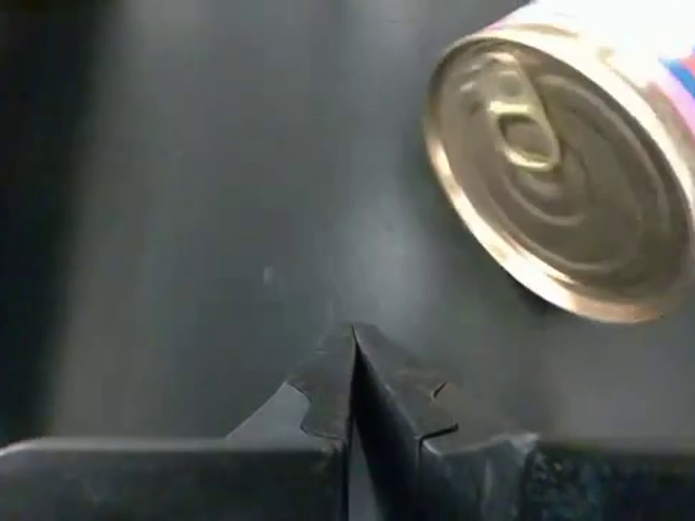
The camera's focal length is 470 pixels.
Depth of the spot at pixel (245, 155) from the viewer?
Approx. 7.3 inches

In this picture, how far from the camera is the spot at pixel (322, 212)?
Approx. 7.0 inches

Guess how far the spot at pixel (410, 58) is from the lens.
Approx. 7.5 inches

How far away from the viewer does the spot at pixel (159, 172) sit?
Approx. 7.4 inches

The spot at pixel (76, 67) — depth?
Approx. 8.0 inches

